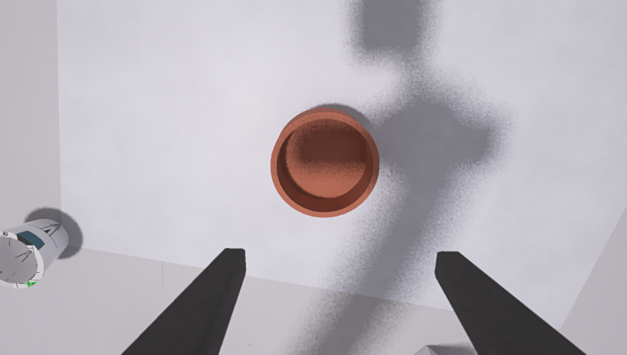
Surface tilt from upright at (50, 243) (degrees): 12°
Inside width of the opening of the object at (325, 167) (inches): 2.5 inches
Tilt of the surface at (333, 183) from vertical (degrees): 90°
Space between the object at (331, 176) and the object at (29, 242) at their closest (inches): 6.6 inches
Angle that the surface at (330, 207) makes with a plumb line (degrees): 0°
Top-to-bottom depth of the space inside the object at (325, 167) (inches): 1.0 inches
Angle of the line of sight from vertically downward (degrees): 18°
